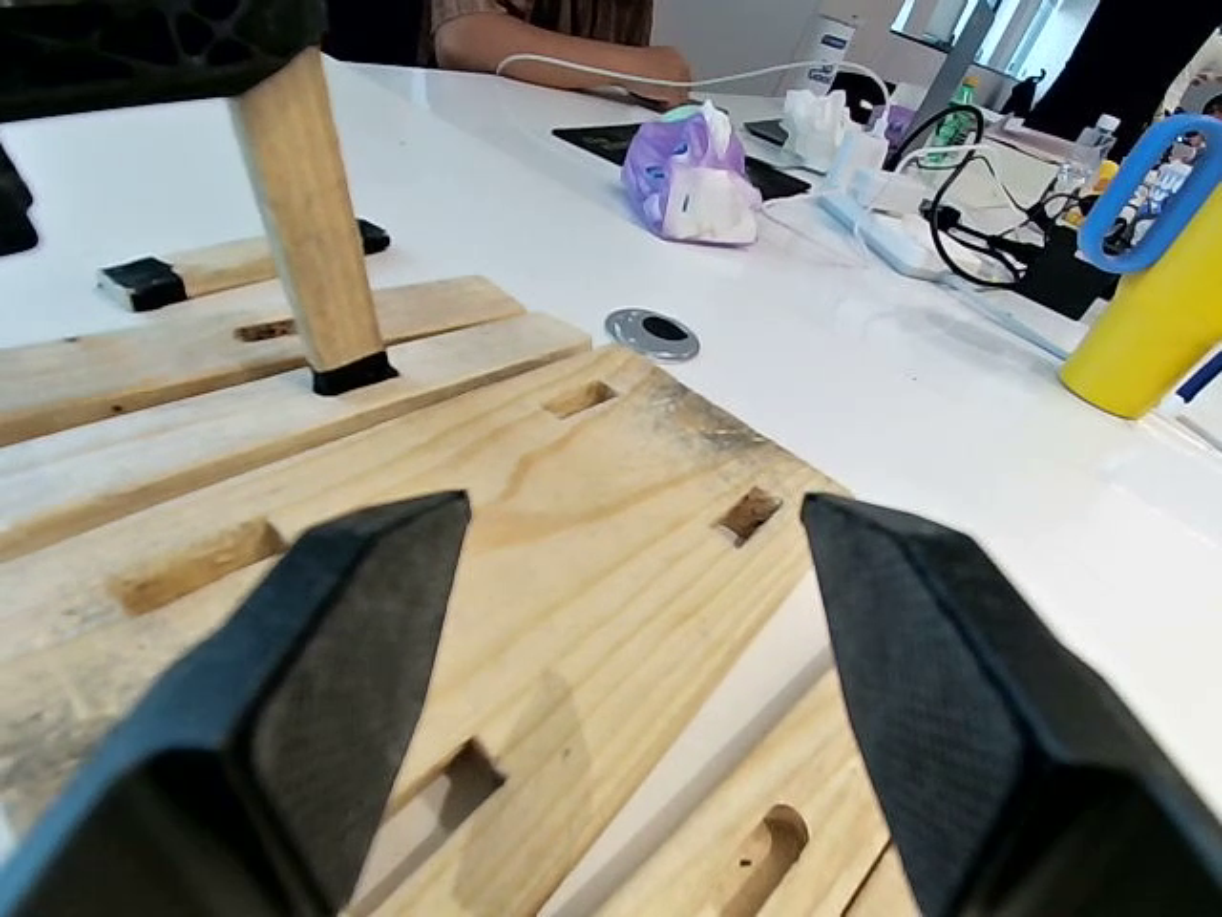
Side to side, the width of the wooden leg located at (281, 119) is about 2.5cm.
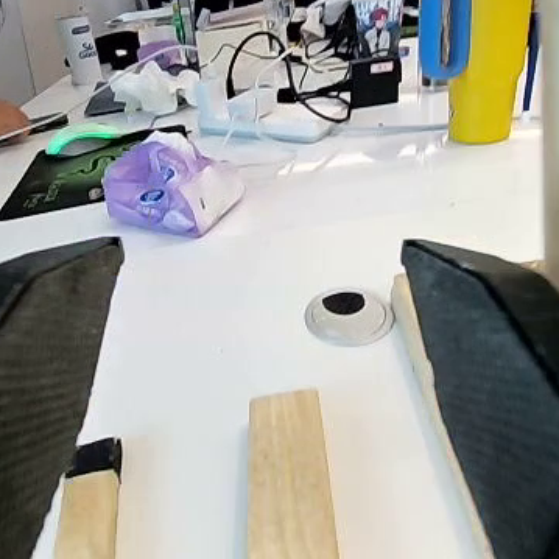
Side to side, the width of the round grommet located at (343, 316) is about 5.7cm.
